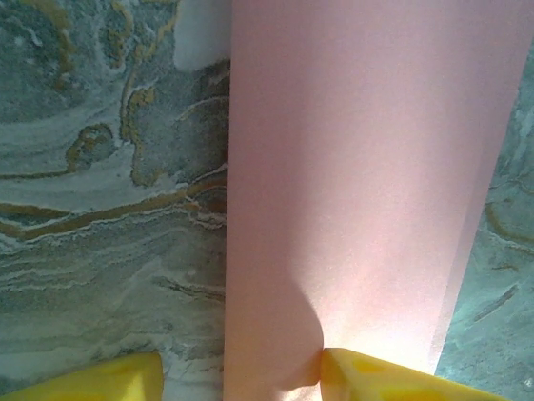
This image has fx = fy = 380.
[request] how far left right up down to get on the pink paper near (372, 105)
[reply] right 1.2 in; up 2.4 in
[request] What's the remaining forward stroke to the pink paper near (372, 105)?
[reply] 0.8 in
